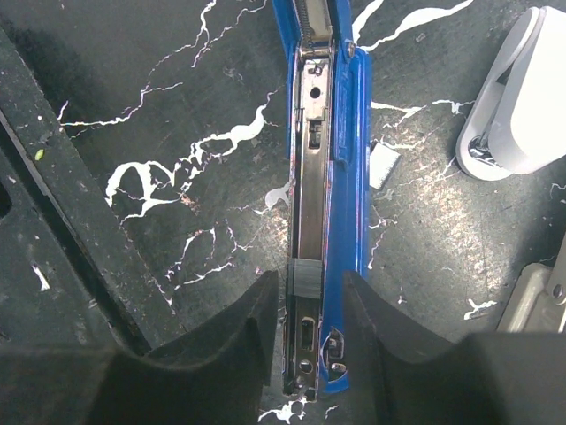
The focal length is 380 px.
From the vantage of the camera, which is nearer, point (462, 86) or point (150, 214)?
point (462, 86)

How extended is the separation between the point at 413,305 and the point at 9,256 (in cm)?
21.0

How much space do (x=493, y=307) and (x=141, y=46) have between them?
204mm

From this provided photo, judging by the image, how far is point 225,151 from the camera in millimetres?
183

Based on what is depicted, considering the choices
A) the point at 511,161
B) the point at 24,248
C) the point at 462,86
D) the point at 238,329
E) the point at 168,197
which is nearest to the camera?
the point at 238,329

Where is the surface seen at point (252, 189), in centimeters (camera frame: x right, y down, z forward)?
(-1.4, -1.1, 18.3)

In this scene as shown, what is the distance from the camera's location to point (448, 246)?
170mm

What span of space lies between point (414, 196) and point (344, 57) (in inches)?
2.68

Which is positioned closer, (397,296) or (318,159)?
(318,159)

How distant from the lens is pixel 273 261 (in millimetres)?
185

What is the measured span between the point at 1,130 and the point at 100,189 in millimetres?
70

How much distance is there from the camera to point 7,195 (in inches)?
8.25

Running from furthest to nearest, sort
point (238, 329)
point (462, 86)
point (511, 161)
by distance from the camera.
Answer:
point (462, 86) → point (511, 161) → point (238, 329)

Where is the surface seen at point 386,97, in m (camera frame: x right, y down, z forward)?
(0.046, -0.051, 0.168)

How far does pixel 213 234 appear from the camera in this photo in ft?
0.62

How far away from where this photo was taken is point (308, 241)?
0.481ft

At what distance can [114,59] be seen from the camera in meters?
0.19

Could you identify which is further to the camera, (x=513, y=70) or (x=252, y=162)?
(x=252, y=162)

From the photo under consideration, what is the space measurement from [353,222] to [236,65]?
8.9 centimetres

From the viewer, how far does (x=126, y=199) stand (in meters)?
0.19

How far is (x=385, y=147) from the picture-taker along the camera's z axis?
0.557 feet

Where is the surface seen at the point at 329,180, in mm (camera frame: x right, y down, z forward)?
(18, -12, 143)

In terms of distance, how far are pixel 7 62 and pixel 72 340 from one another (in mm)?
152
